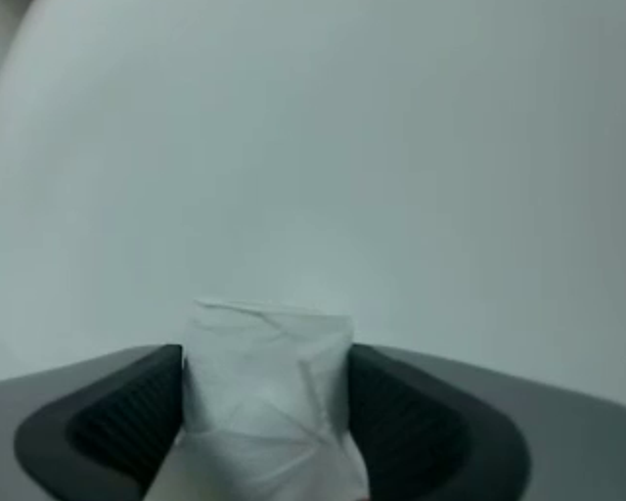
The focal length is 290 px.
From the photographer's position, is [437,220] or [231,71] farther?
[231,71]

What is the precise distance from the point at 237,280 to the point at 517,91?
0.572 feet

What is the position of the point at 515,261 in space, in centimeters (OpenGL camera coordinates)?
(8.5, -0.7, -11.6)

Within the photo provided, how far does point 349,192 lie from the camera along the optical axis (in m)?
0.145

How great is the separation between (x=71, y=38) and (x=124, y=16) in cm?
24.6

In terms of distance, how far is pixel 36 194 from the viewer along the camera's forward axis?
1.066 ft

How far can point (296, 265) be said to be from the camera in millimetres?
154

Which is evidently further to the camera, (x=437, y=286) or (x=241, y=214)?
(x=241, y=214)

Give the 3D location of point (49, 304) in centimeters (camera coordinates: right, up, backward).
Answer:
(-30.9, -7.8, -27.4)

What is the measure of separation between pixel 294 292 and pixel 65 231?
11.63 inches

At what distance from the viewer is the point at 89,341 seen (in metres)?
0.232

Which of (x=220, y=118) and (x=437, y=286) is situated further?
(x=220, y=118)

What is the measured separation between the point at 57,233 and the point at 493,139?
0.419 metres

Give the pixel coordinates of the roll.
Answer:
[259, 458]

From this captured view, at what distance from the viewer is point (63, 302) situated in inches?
10.15

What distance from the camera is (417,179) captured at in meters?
0.132

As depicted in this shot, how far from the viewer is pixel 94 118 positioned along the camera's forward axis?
26.2 cm

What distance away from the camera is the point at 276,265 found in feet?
0.520
